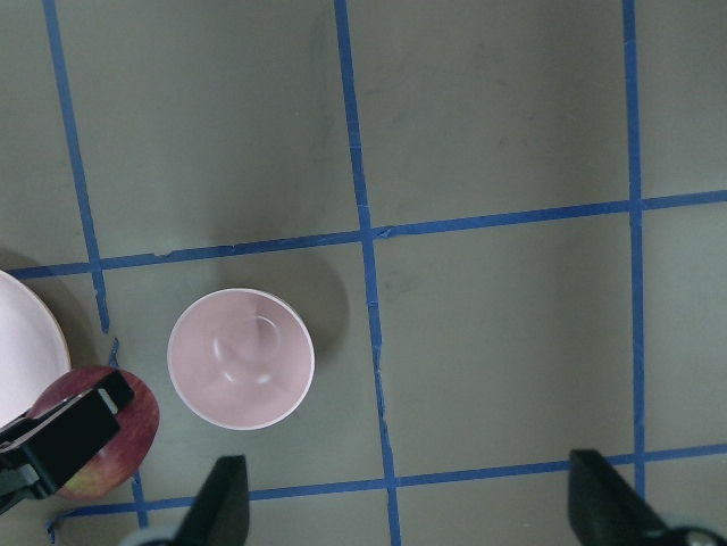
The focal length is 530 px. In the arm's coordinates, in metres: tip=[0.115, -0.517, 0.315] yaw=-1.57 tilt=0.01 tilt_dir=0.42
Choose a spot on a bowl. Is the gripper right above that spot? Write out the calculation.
Bowl: at (241, 358)
Spot straight below the gripper: (383, 305)
Offset right in the image ≈ -0.130 m
Offset up in the image ≈ -0.047 m
Image right, in the arm's axes = (cos(yaw), sin(yaw)) = (cos(-1.57), sin(-1.57)) = (0.001, -1.000)
Image up, in the arm's axes = (-sin(yaw), cos(yaw)) = (1.000, 0.001)
Move = offset right * image right + offset up * image up = -0.130 * (0.001, -1.000) + (-0.047) * (1.000, 0.001) = (-0.047, 0.130) m
Target = tip + move = (0.115, -0.517) + (-0.047, 0.130) = (0.068, -0.387) m
Length of the move = sqrt((-0.047)^2 + 0.130^2) = 0.138 m
Lined up (within 0.02 m)? 0.138 >= 0.02, so no
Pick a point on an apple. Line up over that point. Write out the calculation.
Apple: at (119, 457)
Spot straight below the gripper: (383, 305)
Offset right in the image ≈ -0.171 m
Offset up in the image ≈ -0.071 m
Image right, in the arm's axes = (cos(yaw), sin(yaw)) = (cos(-1.57), sin(-1.57)) = (0.001, -1.000)
Image up, in the arm's axes = (-sin(yaw), cos(yaw)) = (1.000, 0.001)
Move = offset right * image right + offset up * image up = -0.171 * (0.001, -1.000) + (-0.071) * (1.000, 0.001) = (-0.071, 0.171) m
Target = tip + move = (0.115, -0.517) + (-0.071, 0.171) = (0.044, -0.346) m
Length of the move = sqrt((-0.071)^2 + 0.171^2) = 0.185 m
Already lined up (within 0.02 m)? 0.185 >= 0.02, so no
